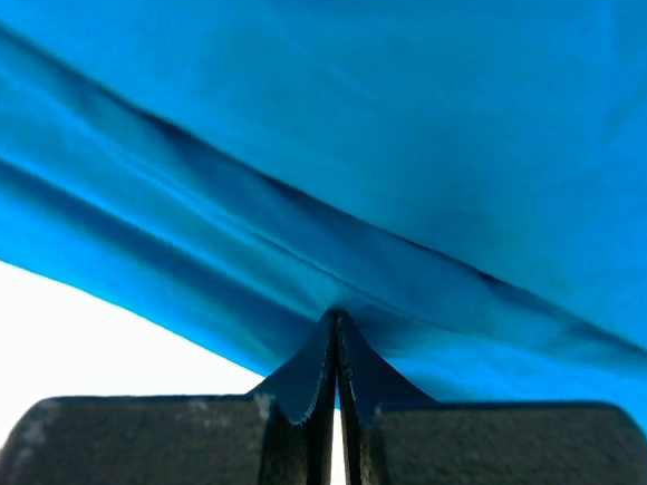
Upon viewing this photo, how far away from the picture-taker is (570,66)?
8.1 cm

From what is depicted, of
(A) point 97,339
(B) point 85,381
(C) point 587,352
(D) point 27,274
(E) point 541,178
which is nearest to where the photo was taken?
(E) point 541,178

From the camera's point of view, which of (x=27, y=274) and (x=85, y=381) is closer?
(x=27, y=274)

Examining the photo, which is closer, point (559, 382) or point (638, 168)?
point (638, 168)

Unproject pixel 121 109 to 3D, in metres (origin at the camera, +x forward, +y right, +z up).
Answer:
(0.113, -0.051, 0.033)

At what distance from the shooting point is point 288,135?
0.106m

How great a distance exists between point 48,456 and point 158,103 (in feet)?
0.303

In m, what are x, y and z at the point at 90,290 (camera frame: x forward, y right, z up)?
(0.156, -0.081, -0.017)

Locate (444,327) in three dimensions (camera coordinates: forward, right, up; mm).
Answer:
(128, 36, -25)

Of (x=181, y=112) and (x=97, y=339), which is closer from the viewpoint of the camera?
(x=181, y=112)

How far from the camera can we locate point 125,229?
13.8 centimetres

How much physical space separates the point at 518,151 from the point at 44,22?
0.107 metres

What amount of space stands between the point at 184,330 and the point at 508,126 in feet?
0.406

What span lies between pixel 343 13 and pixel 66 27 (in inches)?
2.42

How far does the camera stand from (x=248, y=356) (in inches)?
6.13

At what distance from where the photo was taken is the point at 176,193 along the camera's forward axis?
12.3 cm

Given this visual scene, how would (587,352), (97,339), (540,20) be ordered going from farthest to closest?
(97,339), (587,352), (540,20)

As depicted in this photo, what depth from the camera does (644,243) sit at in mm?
100

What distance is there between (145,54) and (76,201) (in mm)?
57

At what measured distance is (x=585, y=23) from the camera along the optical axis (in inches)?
2.98

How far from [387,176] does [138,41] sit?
63mm

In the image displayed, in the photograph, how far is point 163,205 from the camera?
0.128 meters

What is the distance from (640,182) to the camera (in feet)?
0.300
